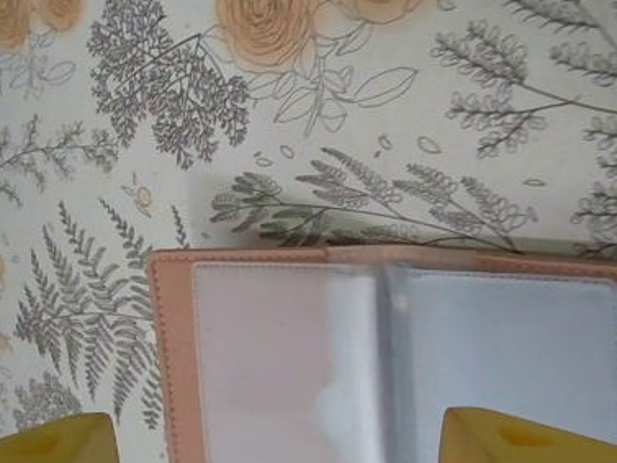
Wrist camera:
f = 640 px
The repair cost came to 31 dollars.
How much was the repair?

31 dollars

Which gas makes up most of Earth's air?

Nitrogen

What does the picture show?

An open pinkish-tan cover with clear plastic pockets lies on a surface printed with flowers and leaves, with yellow gripper tips at the bottom edge.

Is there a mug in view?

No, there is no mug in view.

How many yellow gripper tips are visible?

Two

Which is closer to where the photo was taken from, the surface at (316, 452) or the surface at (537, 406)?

surface at (537, 406)

